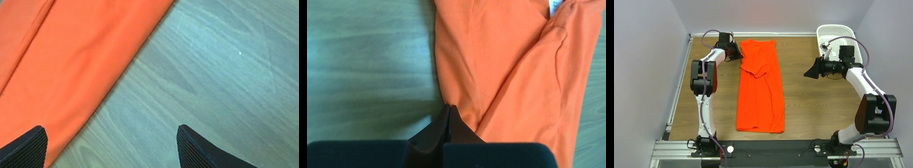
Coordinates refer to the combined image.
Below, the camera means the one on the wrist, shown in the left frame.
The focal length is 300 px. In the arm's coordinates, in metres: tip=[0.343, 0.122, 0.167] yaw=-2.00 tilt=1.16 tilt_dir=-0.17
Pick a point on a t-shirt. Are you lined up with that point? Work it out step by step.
T-shirt: pixel (89, 8)
Where the gripper would land, going straight down: (200, 143)
Offset right in the image ≈ -0.121 m
Offset up in the image ≈ 0.165 m
Image right, in the arm's axes = (cos(yaw), sin(yaw)) = (cos(-2.00), sin(-2.00)) = (-0.416, -0.909)
Image up, in the arm's axes = (-sin(yaw), cos(yaw)) = (0.909, -0.416)
Move = offset right × image right + offset up × image up = -0.121 × (-0.416, -0.909) + 0.165 × (0.909, -0.416) = (0.200, 0.041) m
New position = tip + move = (0.343, 0.122) + (0.200, 0.041) = (0.543, 0.163) m
Distance to move = √(0.200² + 0.041²) = 0.204 m
Lined up (within 0.02 m)? 0.204 ≥ 0.02, so no
